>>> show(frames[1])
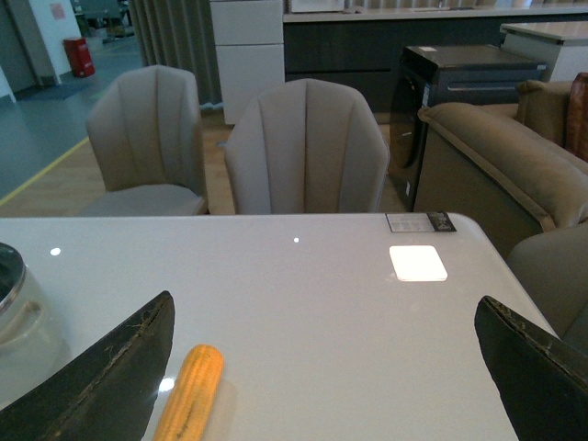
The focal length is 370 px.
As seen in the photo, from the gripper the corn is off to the left.
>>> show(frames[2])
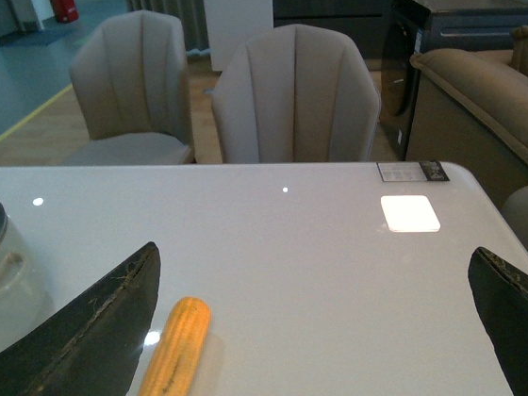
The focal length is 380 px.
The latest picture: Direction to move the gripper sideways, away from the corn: right.
